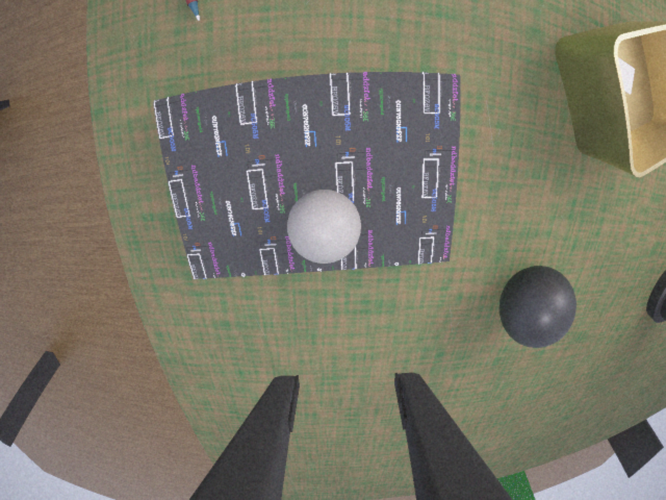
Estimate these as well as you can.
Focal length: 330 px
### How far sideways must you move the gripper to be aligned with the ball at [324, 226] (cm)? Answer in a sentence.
I need to move sideways to line up with the ball at [324, 226], and the move is 1.0 cm to the left.

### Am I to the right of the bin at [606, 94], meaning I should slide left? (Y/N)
N.

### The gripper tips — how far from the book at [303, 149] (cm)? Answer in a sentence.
The Euclidean distance from the gripper fingertips to the book at [303, 149] is 12.6 cm.

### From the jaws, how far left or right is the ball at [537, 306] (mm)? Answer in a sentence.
Measured left/right from the fingertips, the ball at [537, 306] sits 139 mm to the right.

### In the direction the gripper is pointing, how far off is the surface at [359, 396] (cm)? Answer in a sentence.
The along-axis distance from the fingertips to the surface at [359, 396] works out to 16.9 cm.

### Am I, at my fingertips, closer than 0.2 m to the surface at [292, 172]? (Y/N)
Y.

